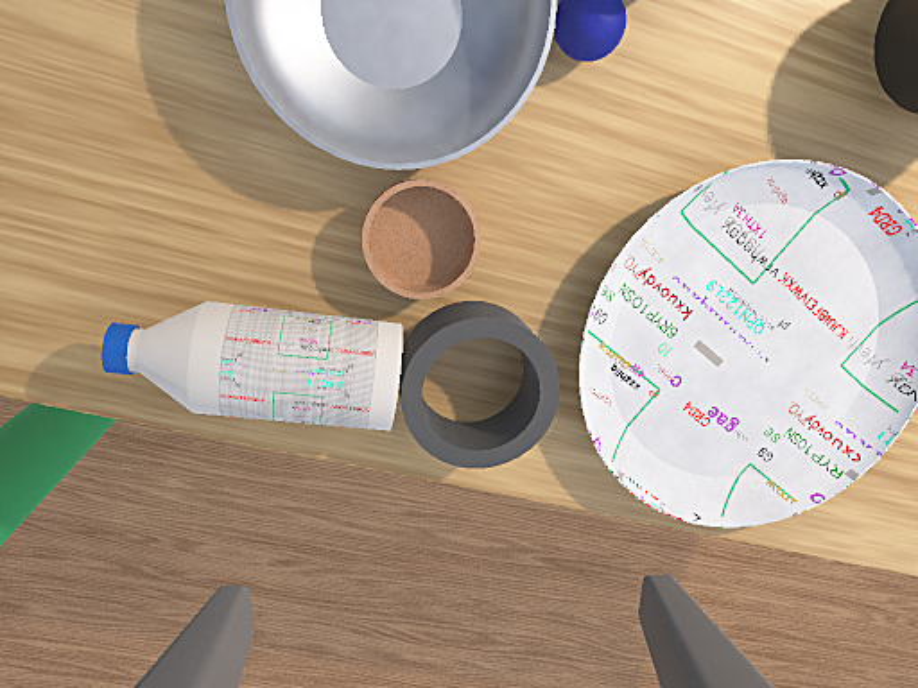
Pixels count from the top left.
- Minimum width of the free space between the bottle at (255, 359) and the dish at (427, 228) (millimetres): 17
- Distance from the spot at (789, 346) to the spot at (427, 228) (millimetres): 280
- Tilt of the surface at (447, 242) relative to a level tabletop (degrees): 0
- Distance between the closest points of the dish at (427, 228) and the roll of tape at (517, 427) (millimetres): 14
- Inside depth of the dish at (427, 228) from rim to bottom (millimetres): 23
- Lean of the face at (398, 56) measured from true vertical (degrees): 90
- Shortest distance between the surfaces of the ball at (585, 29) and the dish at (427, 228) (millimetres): 104
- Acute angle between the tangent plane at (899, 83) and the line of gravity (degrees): 8
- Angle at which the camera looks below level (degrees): 72
